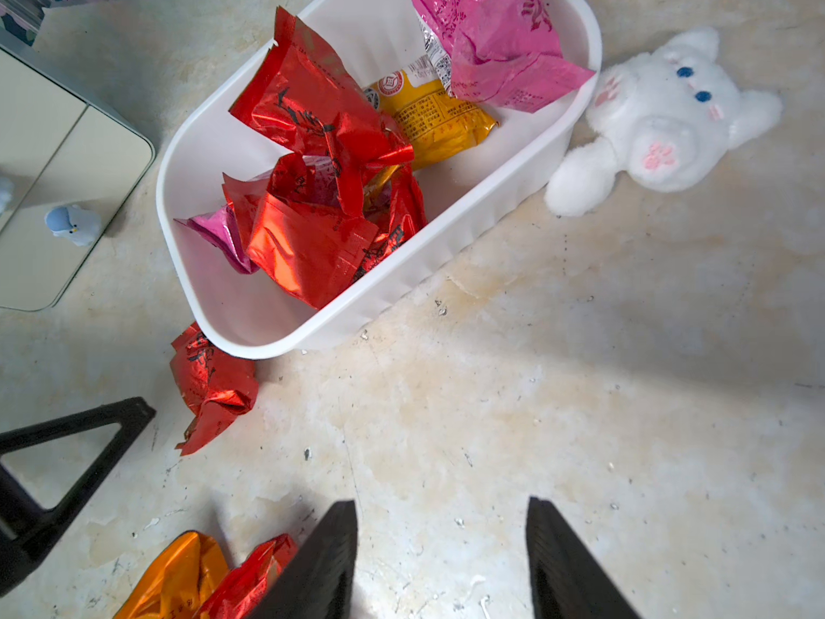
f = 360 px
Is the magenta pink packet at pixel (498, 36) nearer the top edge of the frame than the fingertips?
Yes.
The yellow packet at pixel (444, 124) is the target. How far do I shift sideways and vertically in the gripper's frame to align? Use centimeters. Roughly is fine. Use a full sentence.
Aligning the claw with the yellow packet at pixel (444, 124) in the gripper's own frame takes 1 cm to the right and 9 cm up.
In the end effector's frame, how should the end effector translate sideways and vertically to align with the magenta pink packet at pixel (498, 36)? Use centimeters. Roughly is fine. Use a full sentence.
The in-plane displacement from the gripper axis to the magenta pink packet at pixel (498, 36) amounts to 3 cm to the right and 12 cm up.
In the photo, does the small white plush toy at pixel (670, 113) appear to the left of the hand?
No.
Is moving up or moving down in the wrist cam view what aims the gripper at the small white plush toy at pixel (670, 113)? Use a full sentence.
To aim directly at the small white plush toy at pixel (670, 113), the end effector must shift, in its own camera frame, up.
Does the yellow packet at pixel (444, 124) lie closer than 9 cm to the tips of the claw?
No.
